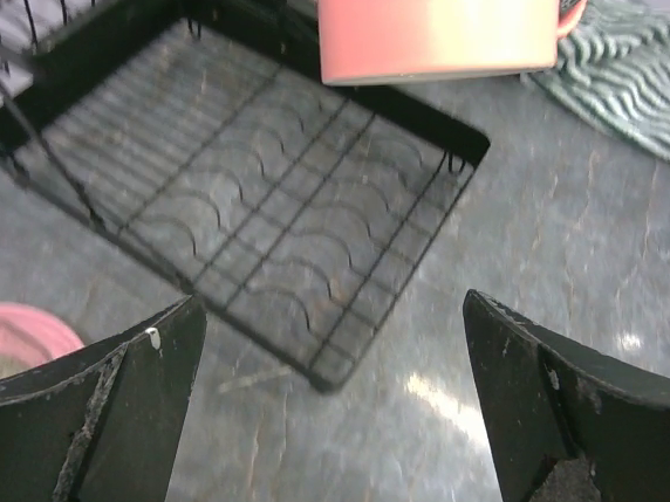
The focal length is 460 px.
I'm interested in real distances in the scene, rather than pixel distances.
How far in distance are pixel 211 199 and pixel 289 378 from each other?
0.20 metres

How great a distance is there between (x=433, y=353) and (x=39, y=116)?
0.46 m

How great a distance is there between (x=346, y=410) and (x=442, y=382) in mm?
88

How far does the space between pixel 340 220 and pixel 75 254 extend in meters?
0.26

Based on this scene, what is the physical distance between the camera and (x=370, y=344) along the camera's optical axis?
0.41 metres

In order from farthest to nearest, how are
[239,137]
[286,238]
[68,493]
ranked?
[239,137] > [286,238] > [68,493]

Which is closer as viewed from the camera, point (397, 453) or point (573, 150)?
point (397, 453)

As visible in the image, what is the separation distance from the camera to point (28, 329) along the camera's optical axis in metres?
0.38

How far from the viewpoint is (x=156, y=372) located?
11.0 centimetres

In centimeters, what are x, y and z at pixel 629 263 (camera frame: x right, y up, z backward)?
(30.4, -1.3, -46.7)

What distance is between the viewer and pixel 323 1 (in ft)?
0.49

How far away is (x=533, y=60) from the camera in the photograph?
133 mm

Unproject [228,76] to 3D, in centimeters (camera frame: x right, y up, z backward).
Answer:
(-12.6, 20.7, -54.3)

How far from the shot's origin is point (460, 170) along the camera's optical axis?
48.1 centimetres

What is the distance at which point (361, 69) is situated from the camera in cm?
14.2

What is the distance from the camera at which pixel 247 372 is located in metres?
0.40

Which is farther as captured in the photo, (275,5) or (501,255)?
(275,5)

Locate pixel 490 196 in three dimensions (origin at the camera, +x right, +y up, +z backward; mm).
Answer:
(168, 59, -494)

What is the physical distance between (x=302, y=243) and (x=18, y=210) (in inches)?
11.26

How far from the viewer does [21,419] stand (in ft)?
0.21

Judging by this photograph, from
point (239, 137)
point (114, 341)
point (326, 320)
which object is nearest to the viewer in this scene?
point (114, 341)

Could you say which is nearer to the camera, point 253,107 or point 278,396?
point 278,396

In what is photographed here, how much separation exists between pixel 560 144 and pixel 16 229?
1.938ft
